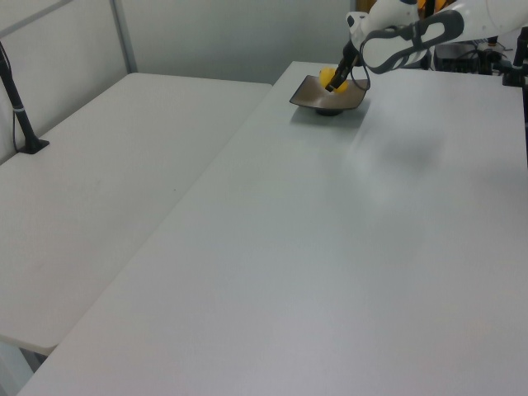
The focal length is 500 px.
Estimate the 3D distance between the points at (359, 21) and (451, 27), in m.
0.328
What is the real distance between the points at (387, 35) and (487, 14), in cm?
22.1
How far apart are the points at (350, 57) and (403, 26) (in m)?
0.184
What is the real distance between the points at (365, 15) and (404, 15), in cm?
17.2
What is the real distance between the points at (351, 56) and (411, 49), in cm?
26.0
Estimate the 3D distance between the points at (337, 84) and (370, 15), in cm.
22.4
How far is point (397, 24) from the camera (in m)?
1.243
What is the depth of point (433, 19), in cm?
108.2
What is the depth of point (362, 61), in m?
1.379
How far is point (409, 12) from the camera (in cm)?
121.2
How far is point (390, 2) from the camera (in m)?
1.212
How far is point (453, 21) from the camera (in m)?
1.056
